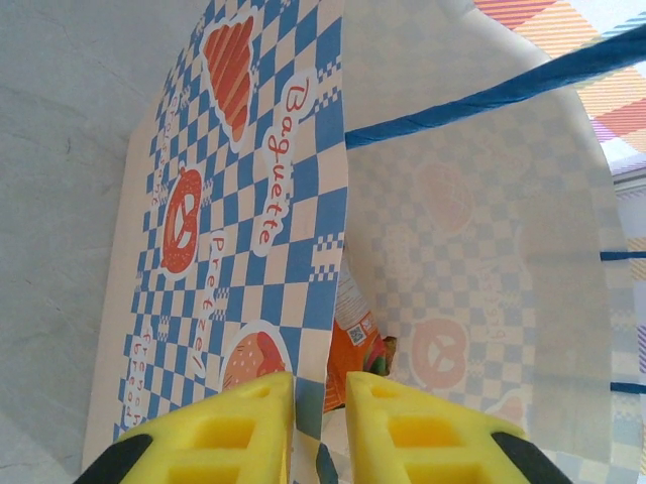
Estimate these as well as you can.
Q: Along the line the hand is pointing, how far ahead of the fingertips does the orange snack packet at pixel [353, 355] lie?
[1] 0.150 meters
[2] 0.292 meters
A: 1
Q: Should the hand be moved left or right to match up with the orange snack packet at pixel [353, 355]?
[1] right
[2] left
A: 1
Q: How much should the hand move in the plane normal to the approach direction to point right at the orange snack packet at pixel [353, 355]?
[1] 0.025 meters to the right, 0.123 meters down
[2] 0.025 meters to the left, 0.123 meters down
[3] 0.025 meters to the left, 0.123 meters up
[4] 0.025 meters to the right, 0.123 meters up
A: 1
